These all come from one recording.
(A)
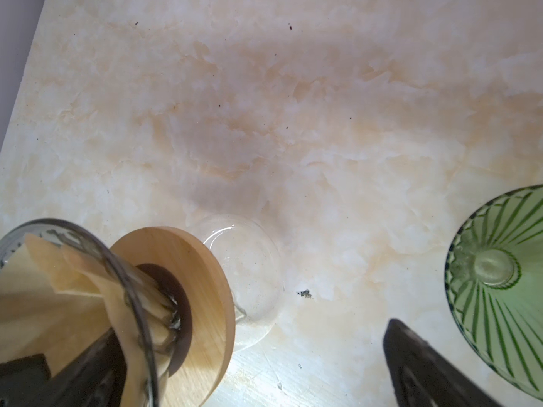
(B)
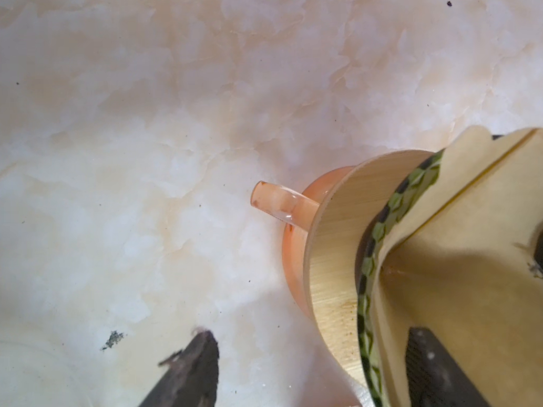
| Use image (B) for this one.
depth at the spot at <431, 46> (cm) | 26 |
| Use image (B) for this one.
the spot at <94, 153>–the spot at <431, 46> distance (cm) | 26 |
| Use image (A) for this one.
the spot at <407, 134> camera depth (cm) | 23 |
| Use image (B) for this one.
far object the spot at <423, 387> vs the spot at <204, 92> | spot at <204, 92> |
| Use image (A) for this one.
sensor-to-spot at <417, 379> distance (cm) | 8 |
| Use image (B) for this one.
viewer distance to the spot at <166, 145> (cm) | 24 |
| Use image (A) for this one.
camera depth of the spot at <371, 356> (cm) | 23 |
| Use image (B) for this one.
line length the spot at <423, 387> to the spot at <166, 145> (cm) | 20 |
